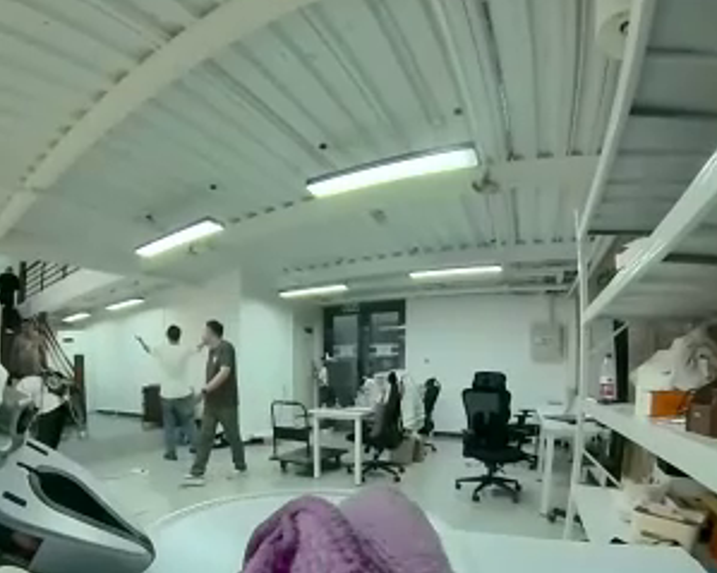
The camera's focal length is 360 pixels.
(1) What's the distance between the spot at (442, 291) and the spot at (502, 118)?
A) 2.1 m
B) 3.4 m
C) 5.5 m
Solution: B
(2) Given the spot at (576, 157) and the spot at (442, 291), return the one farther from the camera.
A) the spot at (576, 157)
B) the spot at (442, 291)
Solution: B
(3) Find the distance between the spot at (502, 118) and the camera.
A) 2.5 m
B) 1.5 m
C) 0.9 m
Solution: A
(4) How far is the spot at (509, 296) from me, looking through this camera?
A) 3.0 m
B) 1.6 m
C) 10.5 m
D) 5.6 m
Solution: D
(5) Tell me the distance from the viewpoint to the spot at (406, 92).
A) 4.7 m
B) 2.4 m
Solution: B
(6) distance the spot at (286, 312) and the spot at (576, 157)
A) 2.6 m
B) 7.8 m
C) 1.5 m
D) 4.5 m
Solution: D
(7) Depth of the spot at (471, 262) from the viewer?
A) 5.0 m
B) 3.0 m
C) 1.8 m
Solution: A
